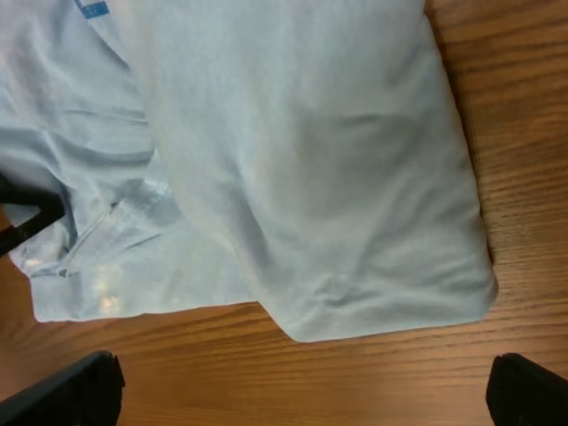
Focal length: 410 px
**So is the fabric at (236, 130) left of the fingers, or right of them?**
Left

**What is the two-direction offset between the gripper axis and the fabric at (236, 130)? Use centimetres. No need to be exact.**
3 cm left / 3 cm up

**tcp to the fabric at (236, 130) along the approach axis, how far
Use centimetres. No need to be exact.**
Approximately 13 cm

